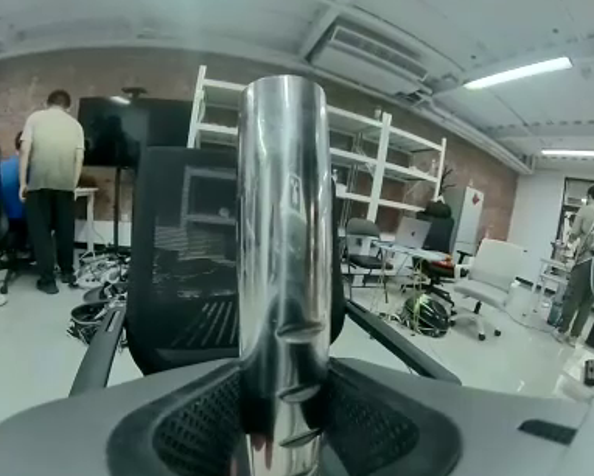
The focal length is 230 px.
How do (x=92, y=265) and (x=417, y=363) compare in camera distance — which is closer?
(x=417, y=363)

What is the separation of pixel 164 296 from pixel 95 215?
2956 millimetres

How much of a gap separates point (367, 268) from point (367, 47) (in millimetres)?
2541

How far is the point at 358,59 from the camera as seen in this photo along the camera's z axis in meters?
2.484

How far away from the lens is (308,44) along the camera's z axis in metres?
2.513

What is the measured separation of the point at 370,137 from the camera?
3222mm

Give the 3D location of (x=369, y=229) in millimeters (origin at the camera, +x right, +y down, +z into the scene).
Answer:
(855, -104, 2743)

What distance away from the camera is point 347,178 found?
10.925 feet

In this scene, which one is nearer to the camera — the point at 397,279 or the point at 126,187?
the point at 126,187

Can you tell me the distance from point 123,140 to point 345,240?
2.692m

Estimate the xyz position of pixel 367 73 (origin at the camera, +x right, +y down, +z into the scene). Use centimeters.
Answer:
(96.1, -218.6, 275.7)

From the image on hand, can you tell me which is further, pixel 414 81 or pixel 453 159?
pixel 453 159

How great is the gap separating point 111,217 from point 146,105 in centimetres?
140.2

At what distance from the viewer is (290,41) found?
267.5 centimetres

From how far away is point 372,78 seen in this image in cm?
285.9

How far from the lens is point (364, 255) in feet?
8.910

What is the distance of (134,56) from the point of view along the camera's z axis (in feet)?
7.119

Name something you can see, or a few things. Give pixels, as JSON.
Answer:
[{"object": "wand", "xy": [285, 209]}]
